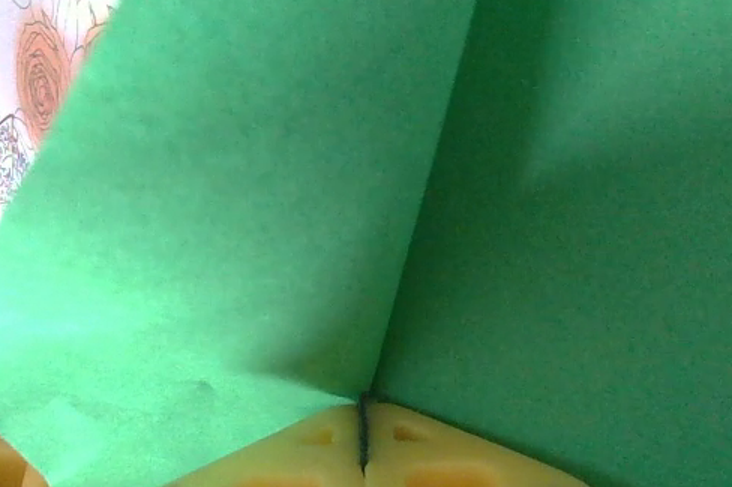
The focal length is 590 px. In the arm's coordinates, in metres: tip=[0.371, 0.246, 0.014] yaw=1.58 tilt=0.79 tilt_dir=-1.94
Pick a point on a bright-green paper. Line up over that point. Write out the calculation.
Bright-green paper: at (614, 297)
Where the gripper would land: (373, 428)
Offset right in the picture ≈ 0.037 m
Offset up in the picture ≈ 0.031 m
Picture right, in the arm's axes = (cos(yaw), sin(yaw)) = (cos(1.58), sin(1.58)) = (-0.009, 1.000)
Picture up, in the arm's axes = (-sin(yaw), cos(yaw)) = (-1.000, -0.009)
Move = offset right × picture right + offset up × picture up = 0.037 × (-0.009, 1.000) + 0.031 × (-1.000, -0.009) = (-0.031, 0.037) m
Goal = tip + move = (0.371, 0.246) + (-0.031, 0.037) = (0.340, 0.283) m
Distance to move = √((-0.031)² + 0.037²) = 0.048 m
Lined up before the move (within 0.02 m)? 0.048 ≥ 0.02, so no
